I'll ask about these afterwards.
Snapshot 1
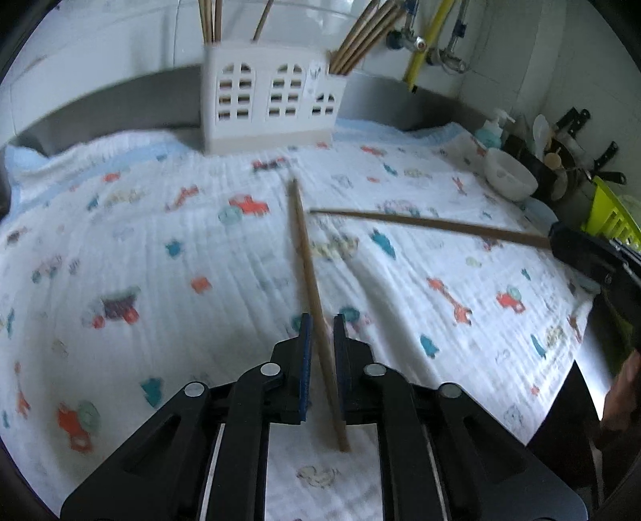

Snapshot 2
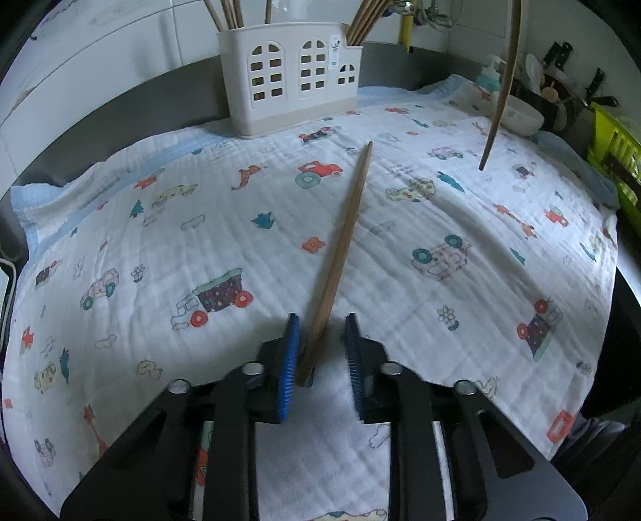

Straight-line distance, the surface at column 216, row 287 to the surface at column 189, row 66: 0.313 metres.
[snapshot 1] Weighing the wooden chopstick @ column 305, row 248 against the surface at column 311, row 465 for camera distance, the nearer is the surface at column 311, row 465.
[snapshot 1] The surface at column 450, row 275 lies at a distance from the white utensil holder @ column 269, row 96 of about 0.272 metres.
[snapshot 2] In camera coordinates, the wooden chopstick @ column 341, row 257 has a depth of 0.154 metres.
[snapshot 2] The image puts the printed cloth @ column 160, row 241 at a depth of 0.166 metres.
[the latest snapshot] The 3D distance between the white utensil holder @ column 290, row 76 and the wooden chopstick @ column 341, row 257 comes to 0.231 metres.
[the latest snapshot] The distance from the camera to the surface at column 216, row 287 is 0.141 metres.
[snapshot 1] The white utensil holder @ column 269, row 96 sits 0.238 metres from the camera.
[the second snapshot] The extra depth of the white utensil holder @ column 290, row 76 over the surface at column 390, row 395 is 0.164 metres.
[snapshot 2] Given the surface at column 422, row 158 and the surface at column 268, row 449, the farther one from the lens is the surface at column 422, row 158.
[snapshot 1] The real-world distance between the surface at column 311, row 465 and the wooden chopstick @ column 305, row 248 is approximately 0.148 metres.
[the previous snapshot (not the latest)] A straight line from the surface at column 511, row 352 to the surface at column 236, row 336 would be 0.217 metres long.
